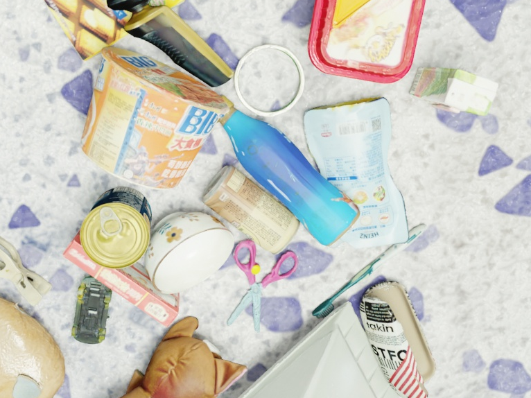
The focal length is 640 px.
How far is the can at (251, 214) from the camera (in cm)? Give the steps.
Edge pixels: (212, 179), (291, 241)
Physical size across the line of sight ~ 12.3 cm
Size in the image = sqrt((291 - 212)**2 + (241 - 179)**2) = 100 px
Distance from the camera = focal length * physical size / size in the image = 640 * 12.3 / 100 = 78.7 cm
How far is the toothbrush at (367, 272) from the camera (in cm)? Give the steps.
Edge pixels: (314, 317), (424, 223)
Physical size across the line of sight ~ 19.1 cm
Size in the image = sqrt((424 - 314)**2 + (317 - 223)**2) = 145 px
Distance from the camera = focal length * physical size / size in the image = 640 * 19.1 / 145 = 84.3 cm
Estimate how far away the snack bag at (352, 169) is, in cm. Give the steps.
Edge pixels: (344, 102), (366, 247)
Physical size across the line of sight ~ 18.4 cm
Size in the image = sqrt((366 - 344)**2 + (247 - 102)**2) = 147 px
Distance from the camera = focal length * physical size / size in the image = 640 * 18.4 / 147 = 80.1 cm
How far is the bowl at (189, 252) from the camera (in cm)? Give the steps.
Edge pixels: (144, 253), (231, 253)
Physical size across the line of sight ~ 10.6 cm
Size in the image = 231 - 144 = 87 px
Distance from the camera = focal length * physical size / size in the image = 640 * 10.6 / 87 = 78.0 cm
